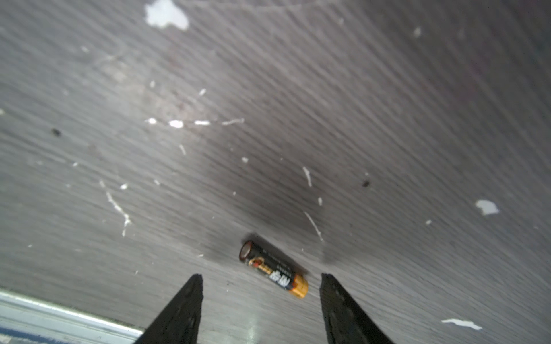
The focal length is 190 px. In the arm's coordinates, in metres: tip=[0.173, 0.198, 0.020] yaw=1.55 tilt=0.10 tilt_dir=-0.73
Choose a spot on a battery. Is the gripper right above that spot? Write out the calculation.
Battery: pixel (255, 256)
Spot straight below the gripper: (261, 278)
Gap right in the image ≈ -0.002 m
Gap up in the image ≈ 0.014 m
Image right, in the arm's axes = (cos(yaw), sin(yaw)) = (cos(1.55), sin(1.55)) = (0.021, 1.000)
Image up, in the arm's axes = (-sin(yaw), cos(yaw)) = (-1.000, 0.021)
Move = gap right × image right + gap up × image up = -0.002 × (0.021, 1.000) + 0.014 × (-1.000, 0.021) = (-0.014, -0.002) m
New position = tip + move = (0.173, 0.198) + (-0.014, -0.002) = (0.159, 0.196) m
Distance to move = √((-0.014)² + (-0.002)²) = 0.014 m
Lined up (within 0.02 m)? 0.014 < 0.02, so yes
